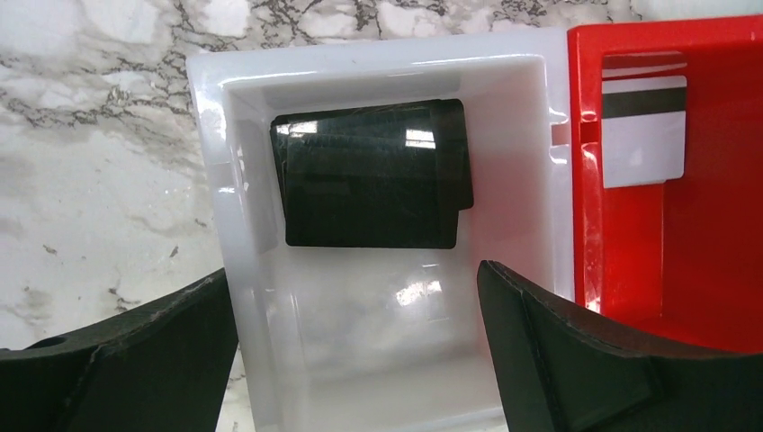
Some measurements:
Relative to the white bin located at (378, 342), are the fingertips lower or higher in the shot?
higher
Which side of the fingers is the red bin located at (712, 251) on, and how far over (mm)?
185 millimeters right
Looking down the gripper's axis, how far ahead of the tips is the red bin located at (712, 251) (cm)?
3.9 centimeters
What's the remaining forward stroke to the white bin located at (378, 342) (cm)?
0.7 centimeters
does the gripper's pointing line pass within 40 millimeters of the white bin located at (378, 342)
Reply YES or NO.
NO
